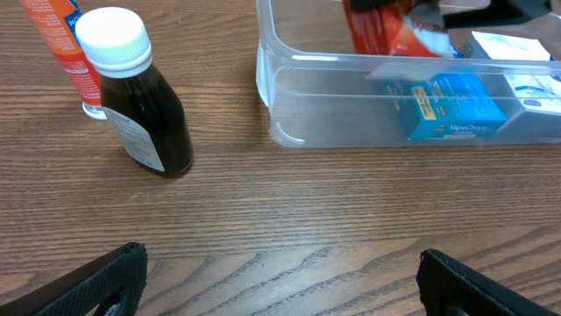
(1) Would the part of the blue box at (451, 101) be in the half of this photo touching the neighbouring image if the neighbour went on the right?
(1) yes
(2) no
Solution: 1
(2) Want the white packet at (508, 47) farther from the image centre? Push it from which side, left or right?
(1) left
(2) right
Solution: 1
